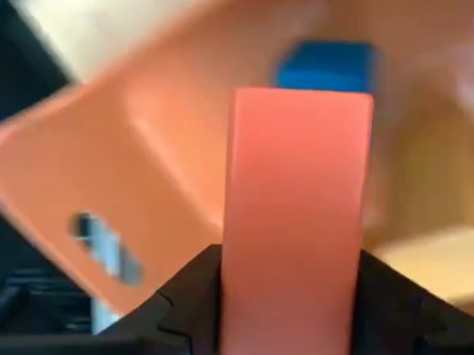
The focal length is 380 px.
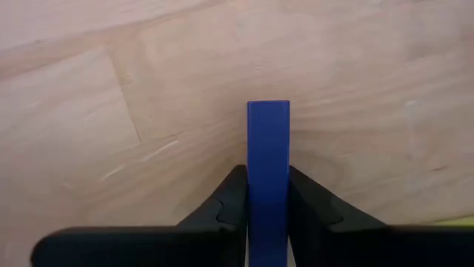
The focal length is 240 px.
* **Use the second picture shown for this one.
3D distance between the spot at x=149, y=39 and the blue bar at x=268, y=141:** 6.7 centimeters
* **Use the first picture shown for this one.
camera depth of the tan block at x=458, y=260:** 11.3 centimeters
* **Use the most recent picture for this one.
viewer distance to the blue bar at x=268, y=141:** 8.3 centimeters
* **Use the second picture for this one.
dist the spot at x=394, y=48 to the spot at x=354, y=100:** 2.5 centimeters
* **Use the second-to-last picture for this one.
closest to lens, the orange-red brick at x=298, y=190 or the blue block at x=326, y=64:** the orange-red brick
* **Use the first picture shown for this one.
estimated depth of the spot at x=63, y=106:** 14.6 centimeters
